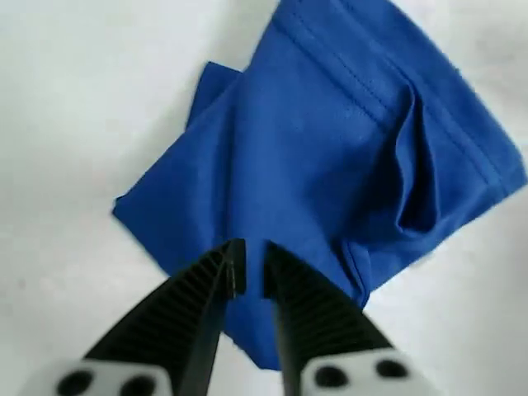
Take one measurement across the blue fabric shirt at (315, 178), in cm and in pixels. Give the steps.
Real size ≈ 15.2 cm
Endpoints: (220, 66), (396, 272)
Size in the image = √((396 − 220)² + (272 − 66)²) = 271 px
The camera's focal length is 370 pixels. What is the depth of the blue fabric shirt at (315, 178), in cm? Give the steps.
Depth = focal length × real size ÷ size in the image = 370 × 15.2 ÷ 271 = 20.8 cm
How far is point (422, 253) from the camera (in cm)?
21.2
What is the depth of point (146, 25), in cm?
19.3
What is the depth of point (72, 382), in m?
0.072
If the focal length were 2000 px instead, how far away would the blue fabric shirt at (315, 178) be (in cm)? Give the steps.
Depth = focal length × real size ÷ size in the image = 2000 × 15.2 ÷ 271 = 112.2 cm
